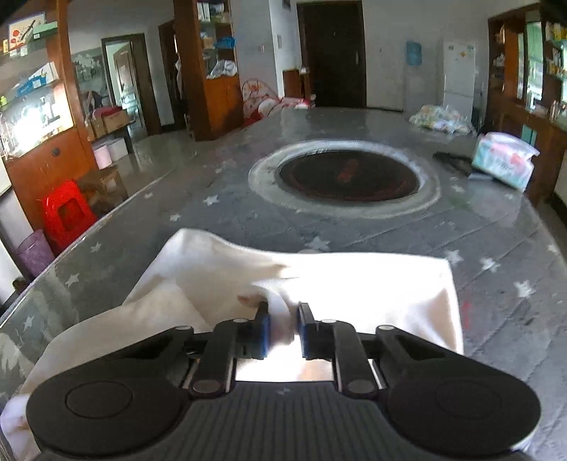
### Can you tell if the spot at pixel column 401, row 200 is closer to the camera than the spot at pixel column 338, row 77? Reply YES or NO.
YES.

### which one is more distant the cream cotton garment near column 354, row 283 or the spot at pixel column 421, row 241
Reply in plain English.
Of the cream cotton garment near column 354, row 283 and the spot at pixel column 421, row 241, the more distant from the viewpoint is the spot at pixel column 421, row 241.

### Would the spot at pixel column 151, row 323 be farther from the viewpoint than the spot at pixel column 341, row 60? Reply YES or NO.
NO.

### What distance is the spot at pixel column 68, row 161 from the camera at? Reply in plain English.
The depth at the spot at pixel column 68, row 161 is 1417mm.

### distance from camera to the spot at pixel column 171, row 134? Reply in plain English.
From the lens, the spot at pixel column 171, row 134 is about 3864mm away.

### Could you work out the distance between the cream cotton garment near column 354, row 283 and the spot at pixel column 401, row 200? Reply in plain English.
The distance separating the cream cotton garment near column 354, row 283 and the spot at pixel column 401, row 200 is roughly 211mm.

